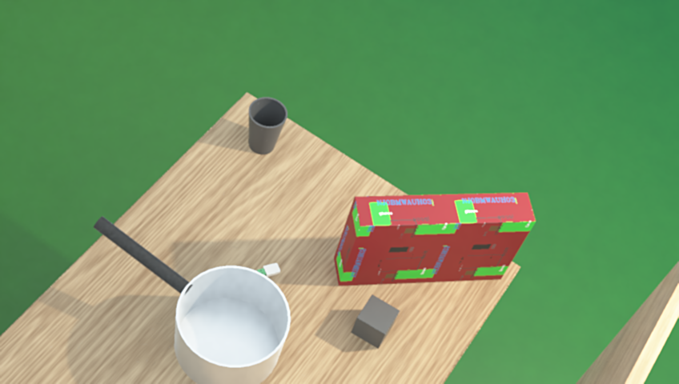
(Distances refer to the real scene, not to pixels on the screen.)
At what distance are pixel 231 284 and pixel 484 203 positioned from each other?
41.6cm

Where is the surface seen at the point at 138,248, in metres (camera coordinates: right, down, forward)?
(-0.303, 0.085, 1.638)

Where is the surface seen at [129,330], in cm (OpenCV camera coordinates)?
(-32.4, 21.4, 168.1)

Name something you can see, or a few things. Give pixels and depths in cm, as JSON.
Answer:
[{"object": "cube", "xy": [375, 321], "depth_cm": 171.1}, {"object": "pot", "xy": [219, 318], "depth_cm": 171.8}]

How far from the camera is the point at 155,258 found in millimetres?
1642

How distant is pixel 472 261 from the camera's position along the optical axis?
1791 millimetres

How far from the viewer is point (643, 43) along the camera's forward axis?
3157 millimetres

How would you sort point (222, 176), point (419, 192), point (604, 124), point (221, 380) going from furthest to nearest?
1. point (604, 124)
2. point (419, 192)
3. point (222, 176)
4. point (221, 380)

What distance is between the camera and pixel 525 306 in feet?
8.423

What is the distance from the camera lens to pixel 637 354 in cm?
146.7

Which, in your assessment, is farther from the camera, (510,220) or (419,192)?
(419,192)

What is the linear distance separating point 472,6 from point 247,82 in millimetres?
735

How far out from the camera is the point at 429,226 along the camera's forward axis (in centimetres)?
167.8

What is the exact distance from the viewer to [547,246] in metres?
2.680

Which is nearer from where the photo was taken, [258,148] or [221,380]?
[221,380]

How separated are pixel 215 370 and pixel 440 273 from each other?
431 mm

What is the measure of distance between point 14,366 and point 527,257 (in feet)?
4.595

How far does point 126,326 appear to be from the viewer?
1685 mm
